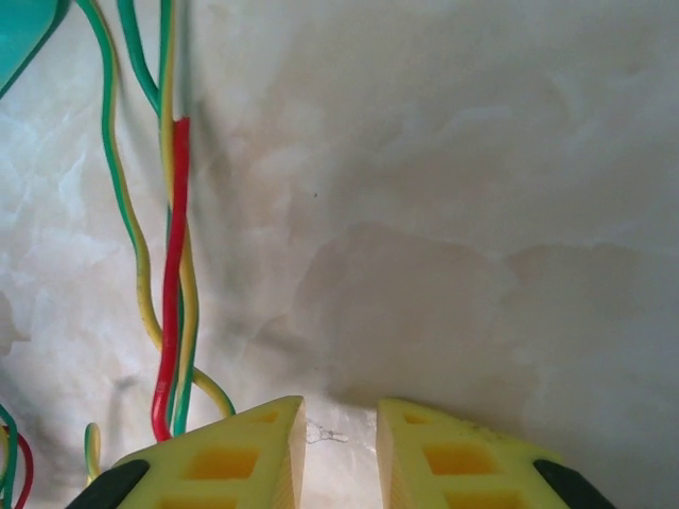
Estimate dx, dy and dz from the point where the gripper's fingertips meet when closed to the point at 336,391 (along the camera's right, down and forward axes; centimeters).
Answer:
(-0.1, -0.4, 0.4)

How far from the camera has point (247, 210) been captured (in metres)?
0.10

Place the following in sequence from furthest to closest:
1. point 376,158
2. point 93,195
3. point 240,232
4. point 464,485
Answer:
1. point 93,195
2. point 240,232
3. point 376,158
4. point 464,485

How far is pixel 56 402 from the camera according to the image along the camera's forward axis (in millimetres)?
171

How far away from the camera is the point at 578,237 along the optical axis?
0.07 m

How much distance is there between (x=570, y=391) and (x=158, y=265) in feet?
0.34

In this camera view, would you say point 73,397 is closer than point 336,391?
No

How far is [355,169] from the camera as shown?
0.267 feet

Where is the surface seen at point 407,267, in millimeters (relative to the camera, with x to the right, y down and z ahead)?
(13, 2, 81)

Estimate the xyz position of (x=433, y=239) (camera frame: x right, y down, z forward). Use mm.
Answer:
(17, -4, 77)

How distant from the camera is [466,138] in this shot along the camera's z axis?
0.07 m

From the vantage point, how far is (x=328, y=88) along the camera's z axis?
0.263ft

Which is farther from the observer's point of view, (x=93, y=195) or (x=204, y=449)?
(x=93, y=195)

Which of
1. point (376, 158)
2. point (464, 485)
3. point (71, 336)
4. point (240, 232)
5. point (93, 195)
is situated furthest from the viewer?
point (71, 336)

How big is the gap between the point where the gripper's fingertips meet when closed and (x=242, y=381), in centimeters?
3.3

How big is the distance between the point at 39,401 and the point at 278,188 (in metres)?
0.17

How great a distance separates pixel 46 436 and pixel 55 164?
129 millimetres

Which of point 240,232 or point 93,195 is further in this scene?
point 93,195

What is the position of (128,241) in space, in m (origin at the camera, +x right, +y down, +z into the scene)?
(-0.062, -0.005, 0.122)

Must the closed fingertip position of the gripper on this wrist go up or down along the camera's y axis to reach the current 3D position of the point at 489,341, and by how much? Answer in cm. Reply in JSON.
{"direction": "up", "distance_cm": 2.0}

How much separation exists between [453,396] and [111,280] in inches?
4.25

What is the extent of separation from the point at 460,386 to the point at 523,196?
0.126ft

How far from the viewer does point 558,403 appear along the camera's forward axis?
7.3cm

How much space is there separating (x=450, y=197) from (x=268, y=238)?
4.2cm

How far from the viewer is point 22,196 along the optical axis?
0.14 metres

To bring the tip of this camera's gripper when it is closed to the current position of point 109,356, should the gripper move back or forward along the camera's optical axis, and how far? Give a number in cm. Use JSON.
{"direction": "forward", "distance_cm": 4.9}

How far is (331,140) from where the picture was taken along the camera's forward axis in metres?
0.08
